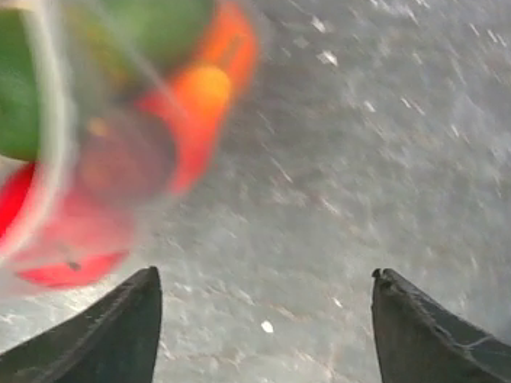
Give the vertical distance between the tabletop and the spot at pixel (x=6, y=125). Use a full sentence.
Relative to the tabletop, the height of the spot at pixel (x=6, y=125) is 14.8 cm.
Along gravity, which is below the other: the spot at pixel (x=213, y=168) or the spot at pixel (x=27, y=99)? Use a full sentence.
The one that's lower is the spot at pixel (x=213, y=168).
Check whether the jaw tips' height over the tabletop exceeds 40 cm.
No.
